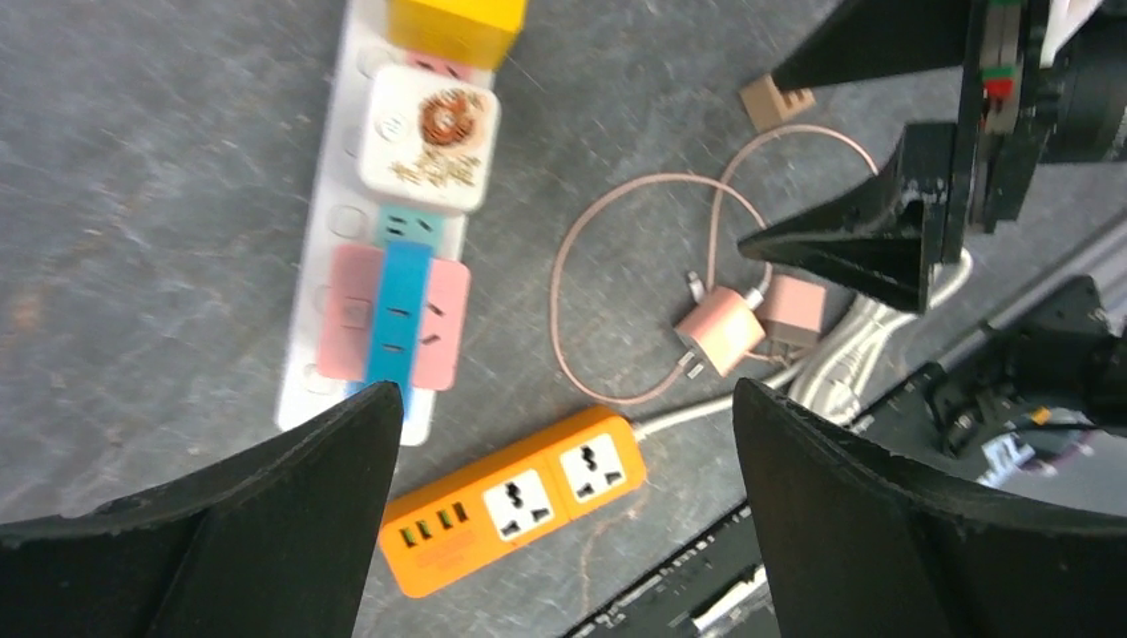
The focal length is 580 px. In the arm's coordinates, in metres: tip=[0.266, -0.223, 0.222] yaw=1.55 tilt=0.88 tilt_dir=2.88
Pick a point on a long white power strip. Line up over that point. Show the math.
Long white power strip: pixel (342, 205)
Where the gripper would land: (473, 339)
Error right in the picture ≈ -0.071 m
Error up in the picture ≈ 0.074 m
Picture right, in the arm's axes = (cos(yaw), sin(yaw)) = (cos(1.55), sin(1.55)) = (0.021, 1.000)
Picture up, in the arm's axes = (-sin(yaw), cos(yaw)) = (-1.000, 0.021)
Move = error right * picture right + error up * picture up = -0.071 * (0.021, 1.000) + 0.074 * (-1.000, 0.021) = (-0.075, -0.069) m
Goal = tip + move = (0.266, -0.223) + (-0.075, -0.069) = (0.191, -0.292) m
Length of the move = sqrt((-0.075)^2 + (-0.069)^2) = 0.102 m
Lined up before the move (within 0.02 m)? 0.102 >= 0.02, so no
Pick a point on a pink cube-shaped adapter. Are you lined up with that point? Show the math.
Pink cube-shaped adapter: pixel (358, 259)
Where the gripper would land: (473, 339)
Error right in the picture ≈ -0.059 m
Error up in the picture ≈ 0.041 m
Picture right, in the arm's axes = (cos(yaw), sin(yaw)) = (cos(1.55), sin(1.55)) = (0.021, 1.000)
Picture up, in the arm's axes = (-sin(yaw), cos(yaw)) = (-1.000, 0.021)
Move = error right * picture right + error up * picture up = -0.059 * (0.021, 1.000) + 0.041 * (-1.000, 0.021) = (-0.042, -0.058) m
Goal = tip + move = (0.266, -0.223) + (-0.042, -0.058) = (0.224, -0.281) m
Length of the move = sqrt((-0.042)^2 + (-0.058)^2) = 0.072 m
Lined up (within 0.02 m)? 0.072 >= 0.02, so no
